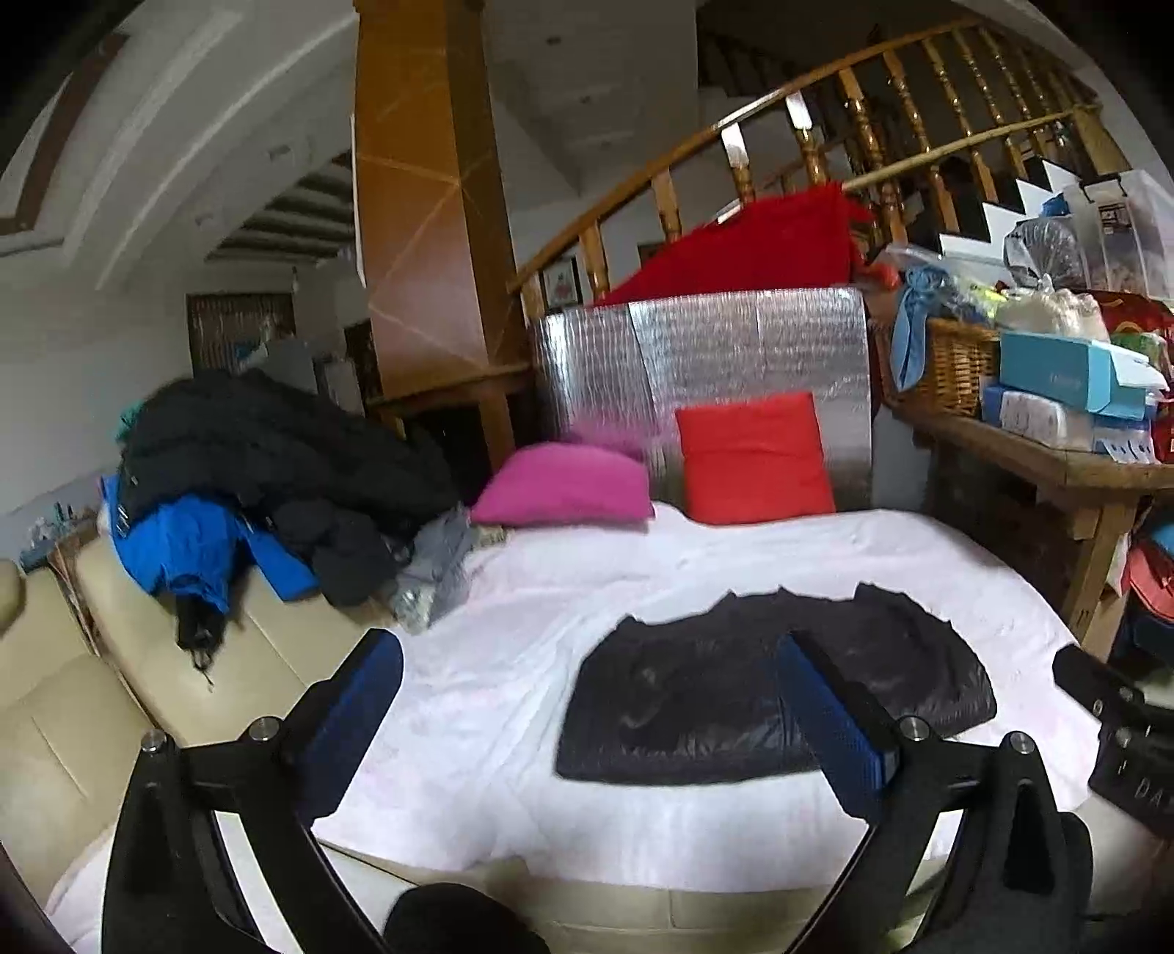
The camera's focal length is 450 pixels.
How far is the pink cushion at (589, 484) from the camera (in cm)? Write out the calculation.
Real size ≈ 36.3 cm
Endpoints: (486, 486), (649, 483)
Size in the image = √((649 - 486)² + (486 - 483)²) = 163 px
Distance = focal length · real size / size in the image = 450 · 36.3 / 163 = 100.2 cm
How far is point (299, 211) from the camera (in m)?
2.599
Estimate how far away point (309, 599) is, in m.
0.679
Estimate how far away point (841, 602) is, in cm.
58.9
